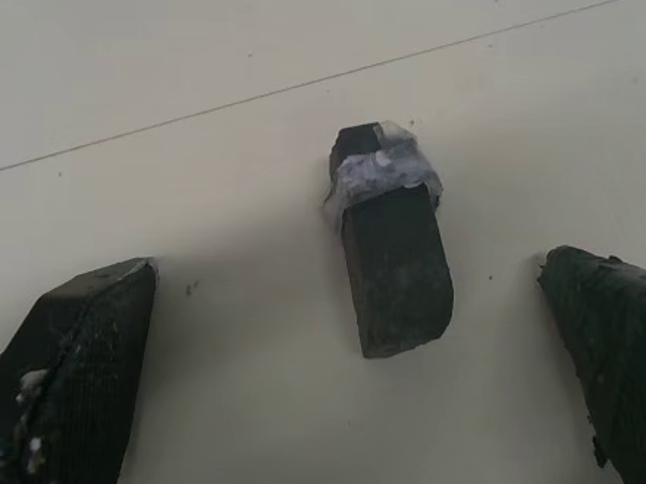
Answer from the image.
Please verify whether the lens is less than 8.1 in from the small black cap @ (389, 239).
yes
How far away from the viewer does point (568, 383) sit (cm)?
Roughly 9.8 cm.
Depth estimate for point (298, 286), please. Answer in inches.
Its depth is about 4.1 in.
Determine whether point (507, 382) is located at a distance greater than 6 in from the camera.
no
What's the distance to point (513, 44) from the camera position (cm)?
Roughly 13.4 cm from the viewpoint.
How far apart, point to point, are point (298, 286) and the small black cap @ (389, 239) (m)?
Approximately 0.021 m.
